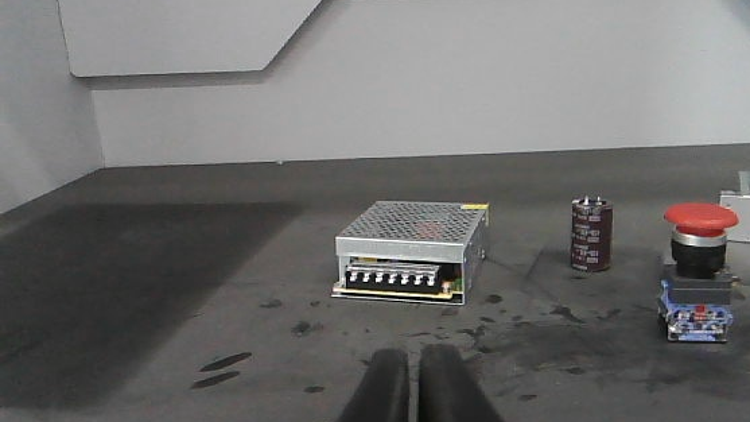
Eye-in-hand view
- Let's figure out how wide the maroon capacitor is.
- 2.9 centimeters.
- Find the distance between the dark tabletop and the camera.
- 52.8 centimeters.
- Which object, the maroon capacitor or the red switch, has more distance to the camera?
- The maroon capacitor.
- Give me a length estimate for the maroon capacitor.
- 5.6 centimeters.
